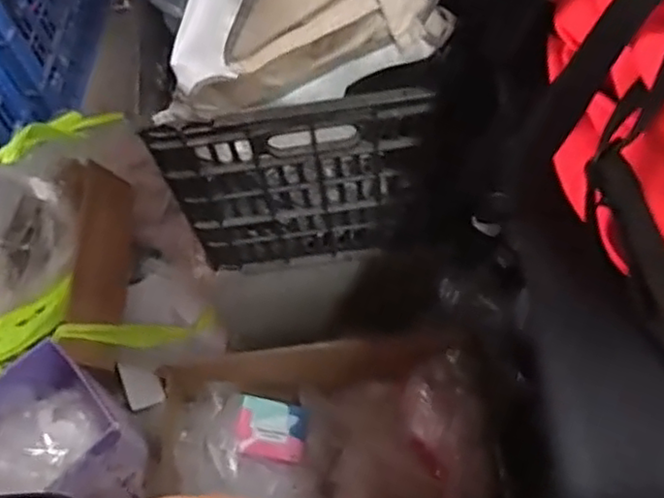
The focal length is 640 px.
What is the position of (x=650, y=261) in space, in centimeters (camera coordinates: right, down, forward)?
(18.3, 0.7, 36.2)

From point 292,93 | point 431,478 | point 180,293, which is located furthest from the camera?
point 180,293

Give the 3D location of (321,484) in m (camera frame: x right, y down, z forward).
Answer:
(-0.017, 0.367, 0.984)

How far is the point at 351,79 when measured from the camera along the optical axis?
65.4 cm

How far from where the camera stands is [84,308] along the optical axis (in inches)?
41.85

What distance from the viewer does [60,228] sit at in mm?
1132

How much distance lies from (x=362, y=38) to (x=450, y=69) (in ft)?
0.344

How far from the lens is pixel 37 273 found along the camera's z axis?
115.1 centimetres

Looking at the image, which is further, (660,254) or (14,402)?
(14,402)

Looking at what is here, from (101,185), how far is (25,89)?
389 mm

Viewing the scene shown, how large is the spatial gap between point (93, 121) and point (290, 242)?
0.791 metres

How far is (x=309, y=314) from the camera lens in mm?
1153

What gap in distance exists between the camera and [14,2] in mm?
1380

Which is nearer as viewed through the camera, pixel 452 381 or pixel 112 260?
pixel 452 381

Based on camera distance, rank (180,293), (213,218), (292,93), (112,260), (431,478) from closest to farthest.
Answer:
(292,93) < (213,218) < (431,478) < (112,260) < (180,293)

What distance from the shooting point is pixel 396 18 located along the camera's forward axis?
2.101ft

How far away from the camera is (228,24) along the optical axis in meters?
0.674

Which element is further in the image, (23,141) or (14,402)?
(23,141)

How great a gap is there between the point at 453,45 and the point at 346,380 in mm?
581

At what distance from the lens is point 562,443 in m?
0.398

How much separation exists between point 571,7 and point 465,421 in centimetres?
53.5

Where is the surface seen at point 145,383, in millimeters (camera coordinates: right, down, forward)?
(-340, 245, 1173)

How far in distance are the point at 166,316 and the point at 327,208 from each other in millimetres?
702
